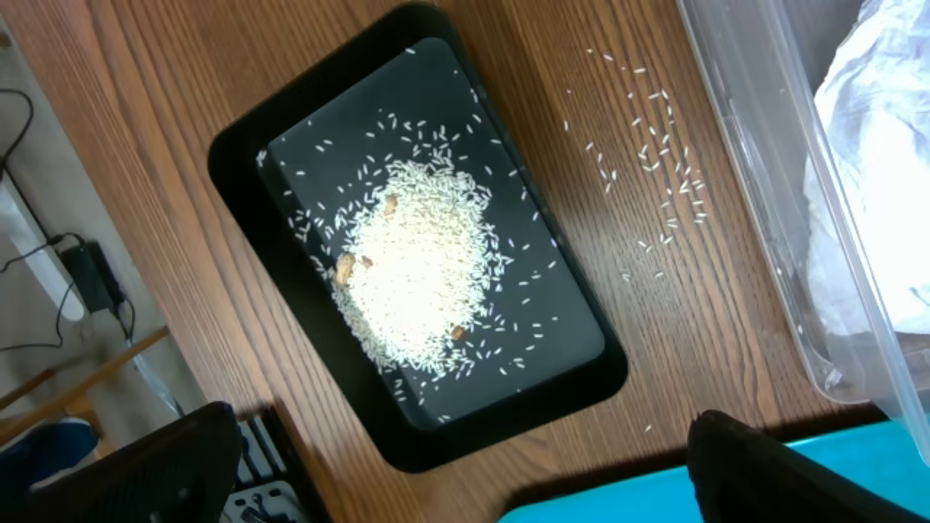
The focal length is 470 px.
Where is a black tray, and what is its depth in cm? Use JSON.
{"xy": [398, 74], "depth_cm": 31.5}
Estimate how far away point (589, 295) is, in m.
0.328
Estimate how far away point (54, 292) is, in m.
1.471
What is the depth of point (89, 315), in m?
1.480
